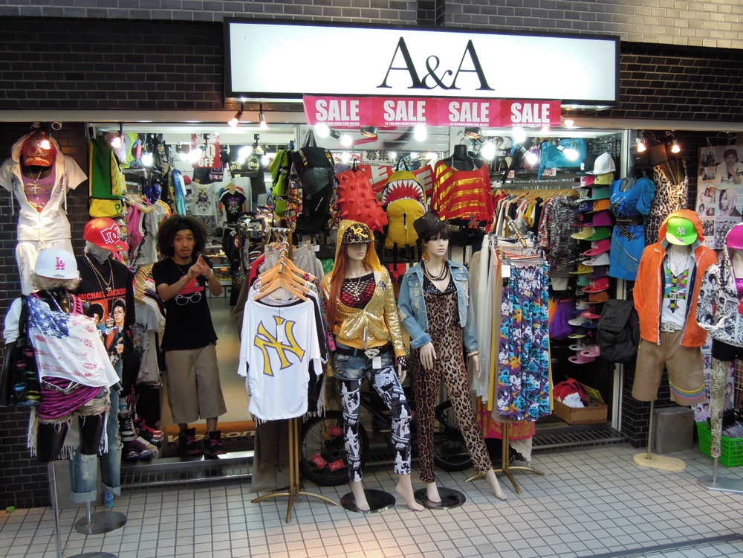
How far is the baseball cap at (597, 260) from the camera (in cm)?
594.1
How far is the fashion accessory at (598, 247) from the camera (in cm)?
585.4
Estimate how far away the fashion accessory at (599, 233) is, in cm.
591.3
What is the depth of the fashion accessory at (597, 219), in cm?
583.5
